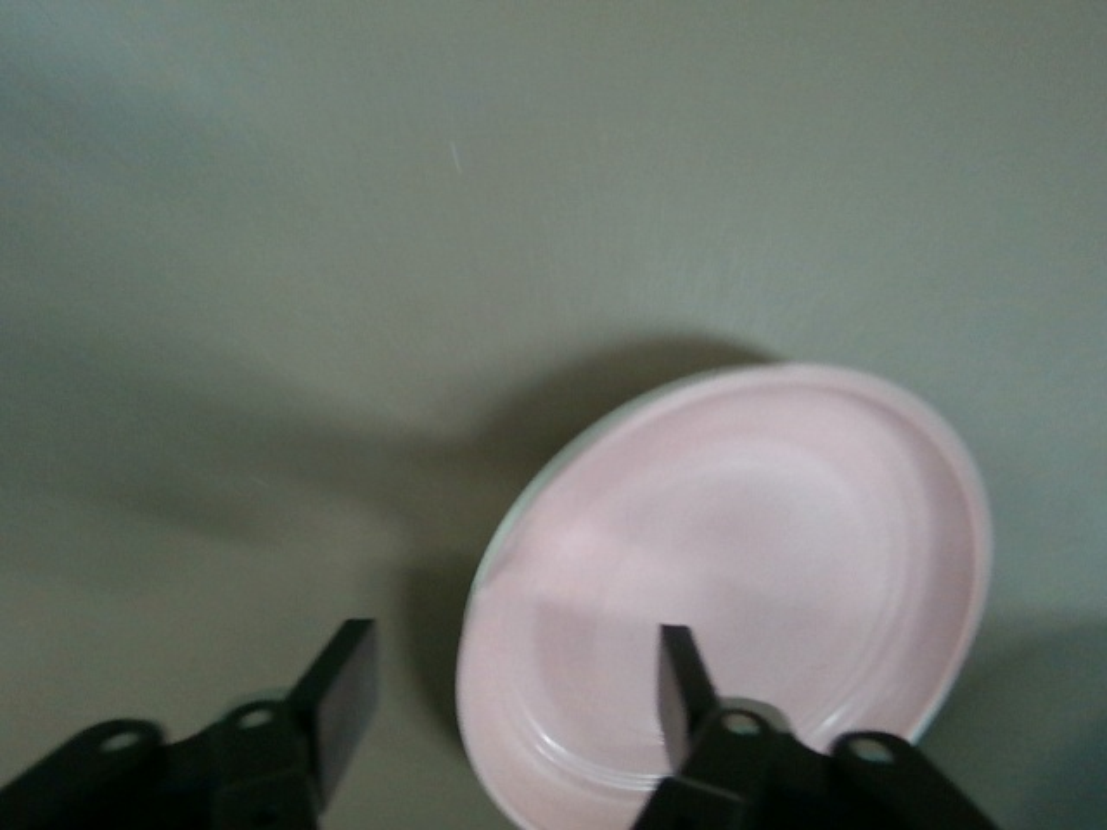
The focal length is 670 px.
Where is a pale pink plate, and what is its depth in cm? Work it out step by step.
Position in the image: (761, 554)
Edge pixels: (457, 665), (986, 501)
Size in the image = √((986 - 457)² + (665 - 501)²) = 554 px
True size ≈ 19.0 cm
Distance = focal length × true size / size in the image = 670 × 19.0 / 554 = 23.0 cm
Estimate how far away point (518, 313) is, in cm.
21.8
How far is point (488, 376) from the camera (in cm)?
22.1
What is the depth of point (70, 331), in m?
0.193
